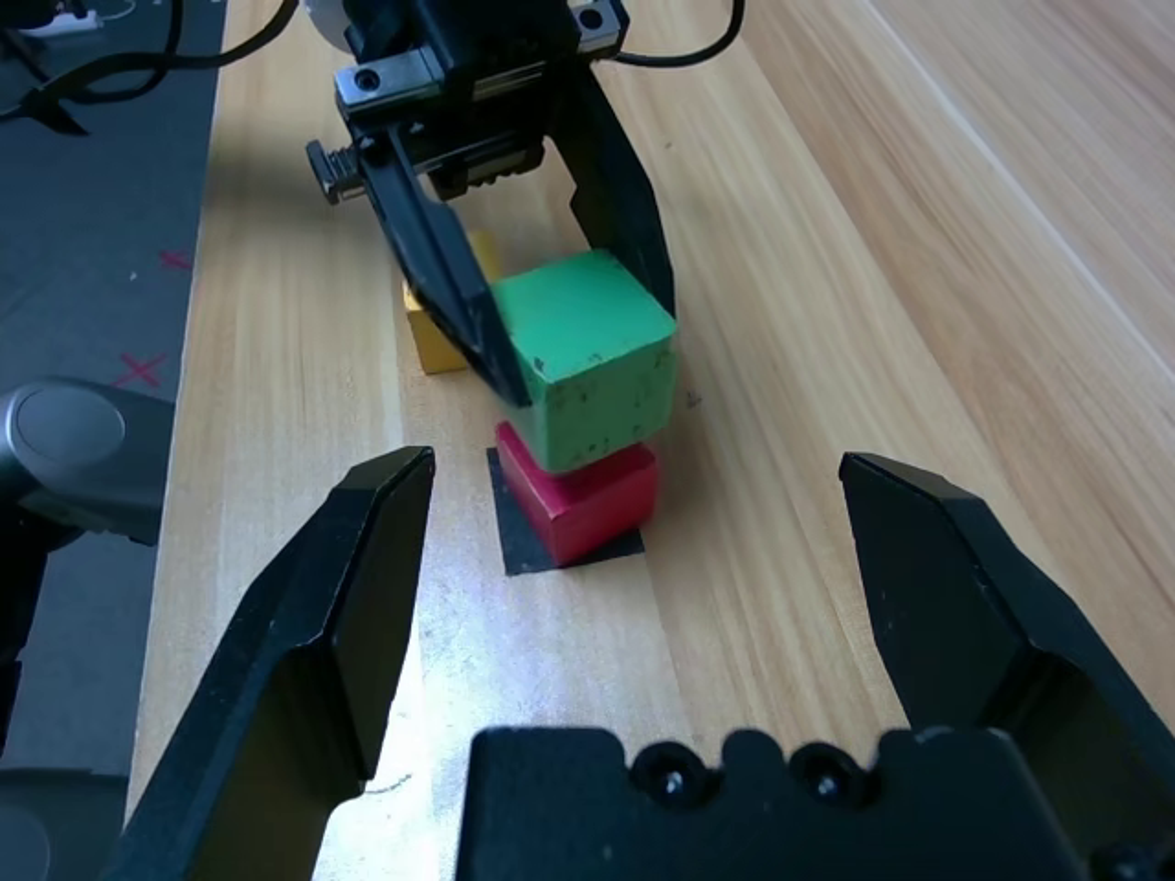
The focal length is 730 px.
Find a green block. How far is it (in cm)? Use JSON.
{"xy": [584, 360], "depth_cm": 18.6}
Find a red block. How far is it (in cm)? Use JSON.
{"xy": [577, 490], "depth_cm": 22.7}
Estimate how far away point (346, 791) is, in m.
0.092
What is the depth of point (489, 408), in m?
0.291
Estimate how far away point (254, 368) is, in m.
0.304
